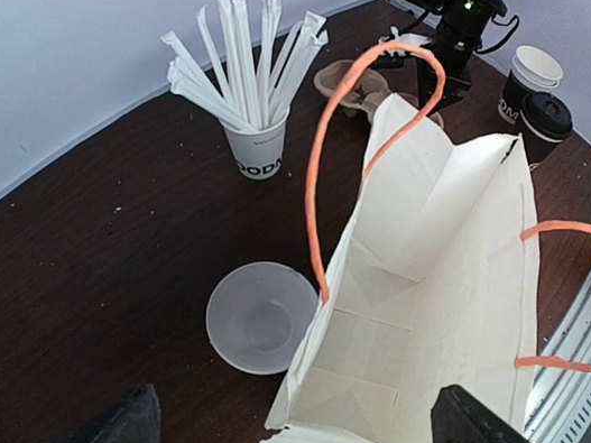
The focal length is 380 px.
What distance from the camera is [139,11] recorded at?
504mm

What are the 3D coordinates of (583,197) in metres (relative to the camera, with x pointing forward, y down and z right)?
(0.513, -0.037, 0.490)

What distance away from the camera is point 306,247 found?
0.47 meters

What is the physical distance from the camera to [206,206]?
502 millimetres

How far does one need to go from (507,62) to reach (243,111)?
615 millimetres

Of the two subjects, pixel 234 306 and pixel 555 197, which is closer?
pixel 234 306

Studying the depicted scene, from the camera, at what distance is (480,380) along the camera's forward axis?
180 millimetres

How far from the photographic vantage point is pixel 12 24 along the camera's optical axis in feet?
1.23

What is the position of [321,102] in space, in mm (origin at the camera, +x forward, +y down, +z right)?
(601, -196, 43)

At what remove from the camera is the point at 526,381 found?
0.15 m

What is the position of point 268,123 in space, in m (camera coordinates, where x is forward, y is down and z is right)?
(0.475, -0.126, -0.035)

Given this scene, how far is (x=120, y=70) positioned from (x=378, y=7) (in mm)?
590

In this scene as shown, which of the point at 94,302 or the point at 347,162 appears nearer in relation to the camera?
the point at 94,302

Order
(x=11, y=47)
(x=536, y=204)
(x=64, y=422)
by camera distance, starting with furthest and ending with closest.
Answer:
(x=536, y=204) → (x=11, y=47) → (x=64, y=422)

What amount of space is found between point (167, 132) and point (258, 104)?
0.19m

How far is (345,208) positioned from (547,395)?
37.0 cm

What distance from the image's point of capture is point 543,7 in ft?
1.78

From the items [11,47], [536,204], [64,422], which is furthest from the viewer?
[536,204]

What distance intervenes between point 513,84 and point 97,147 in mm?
704

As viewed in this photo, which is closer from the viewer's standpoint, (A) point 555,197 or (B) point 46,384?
(B) point 46,384

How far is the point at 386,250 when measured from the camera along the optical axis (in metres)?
0.37

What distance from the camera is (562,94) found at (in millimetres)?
624

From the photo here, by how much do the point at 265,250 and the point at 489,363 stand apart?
0.33m
